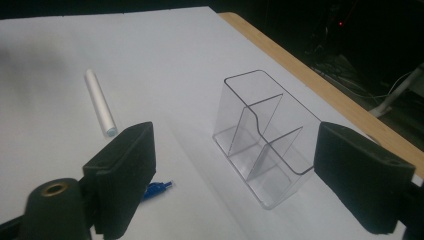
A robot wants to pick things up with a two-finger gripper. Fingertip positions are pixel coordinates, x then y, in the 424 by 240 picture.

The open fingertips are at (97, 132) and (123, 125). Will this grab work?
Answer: No

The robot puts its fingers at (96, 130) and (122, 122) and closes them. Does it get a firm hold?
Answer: No

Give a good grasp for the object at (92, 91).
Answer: [[85, 104], [112, 98]]

